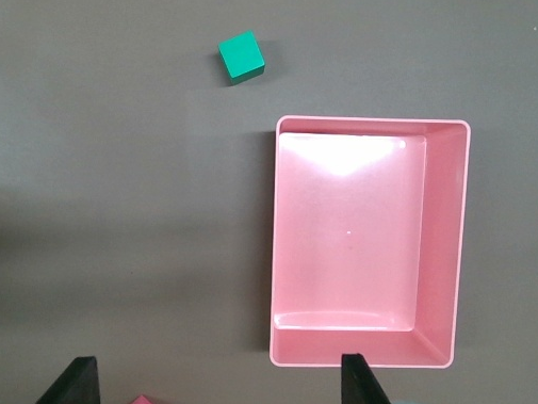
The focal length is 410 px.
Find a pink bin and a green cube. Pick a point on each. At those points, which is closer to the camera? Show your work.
Pink bin: pixel (369, 209), depth ≈ 61.8 cm
Green cube: pixel (241, 54), depth ≈ 55.4 cm
Comparison: 55.4 < 61.8
Answer: green cube
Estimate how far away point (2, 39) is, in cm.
59.2
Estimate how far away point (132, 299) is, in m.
0.633
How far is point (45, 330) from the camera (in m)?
0.639
